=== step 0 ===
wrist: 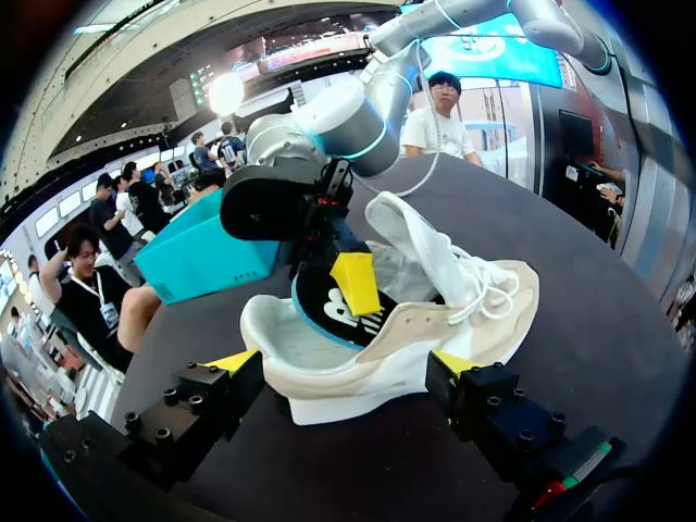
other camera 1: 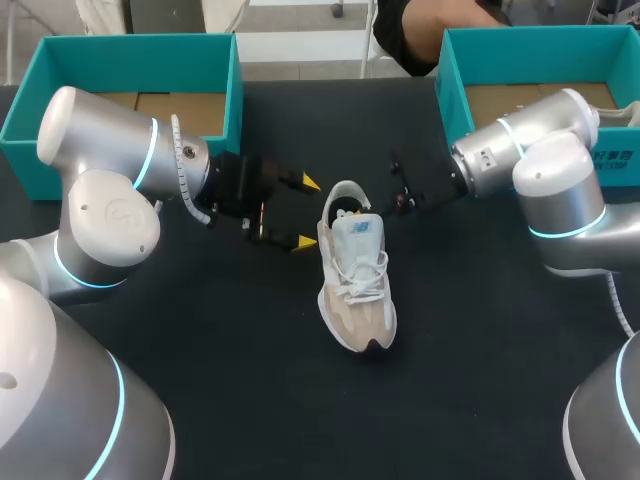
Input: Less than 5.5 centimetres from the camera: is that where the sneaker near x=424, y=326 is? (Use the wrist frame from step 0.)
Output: No.
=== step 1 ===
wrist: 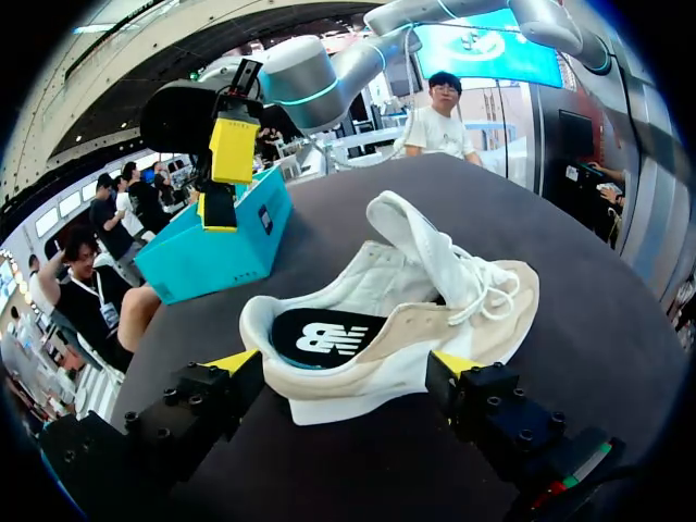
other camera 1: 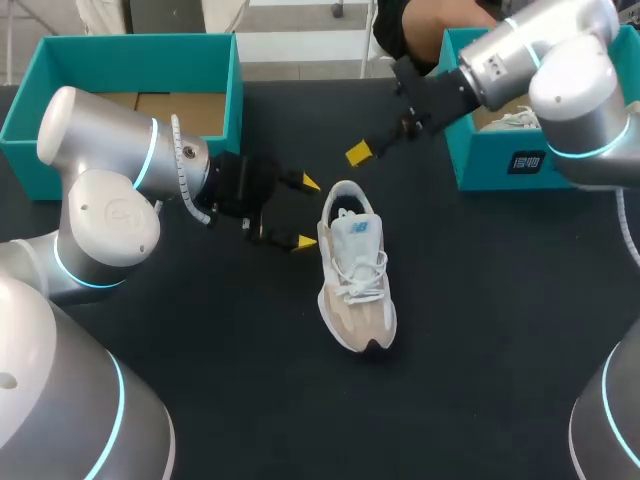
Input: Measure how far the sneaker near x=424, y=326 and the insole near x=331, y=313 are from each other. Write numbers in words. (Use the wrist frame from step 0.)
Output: Six centimetres.
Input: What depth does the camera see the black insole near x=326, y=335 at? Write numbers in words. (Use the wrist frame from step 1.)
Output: Seventeen centimetres.
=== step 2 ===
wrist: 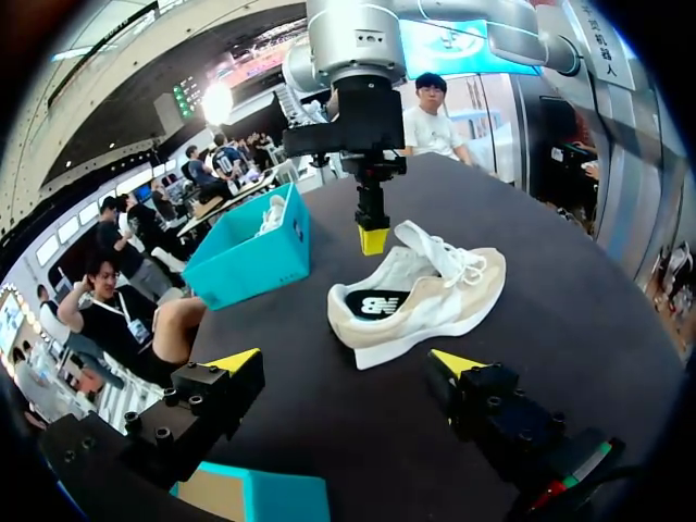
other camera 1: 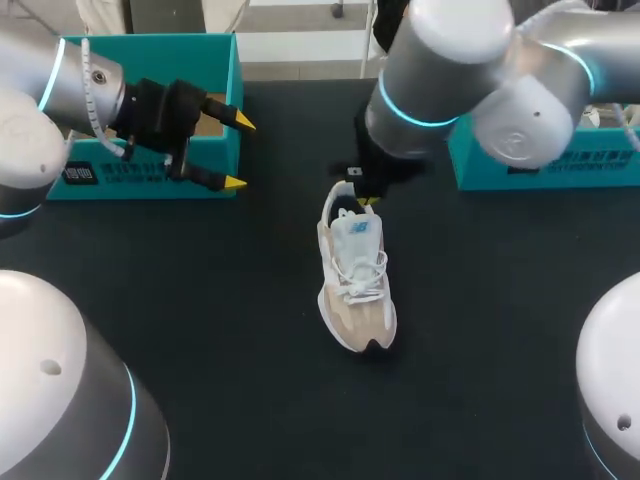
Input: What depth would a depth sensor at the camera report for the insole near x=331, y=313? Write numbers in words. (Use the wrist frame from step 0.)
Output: Fourteen centimetres.
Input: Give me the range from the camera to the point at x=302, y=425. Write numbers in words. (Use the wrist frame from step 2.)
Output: Twenty-six centimetres.
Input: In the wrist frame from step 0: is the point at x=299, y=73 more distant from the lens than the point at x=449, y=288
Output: Yes.
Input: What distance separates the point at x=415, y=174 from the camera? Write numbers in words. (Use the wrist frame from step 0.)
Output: Sixty-six centimetres.
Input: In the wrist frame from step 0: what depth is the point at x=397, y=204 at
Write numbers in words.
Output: Thirteen centimetres.
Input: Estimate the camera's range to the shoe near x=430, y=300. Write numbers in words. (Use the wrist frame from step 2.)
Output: Twenty-six centimetres.
